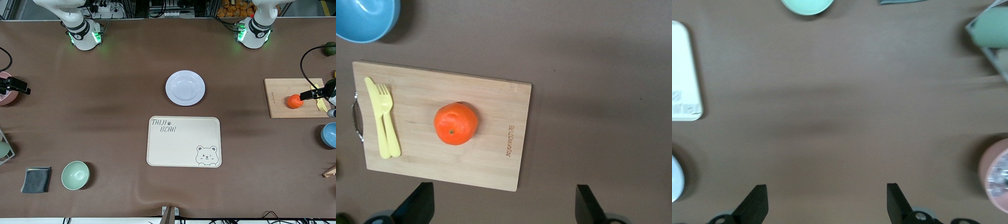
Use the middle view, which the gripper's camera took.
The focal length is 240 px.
Before I do anything, I need to know how wide the board @ (499, 110) is.
1. 0.590m 2. 0.180m 3. 0.326m 4. 1.067m
Answer: 3. 0.326m
Give the depth of the board @ (499, 110) relative to the camera.
1. 0.725m 2. 0.454m 3. 1.157m 4. 1.848m
Answer: 2. 0.454m
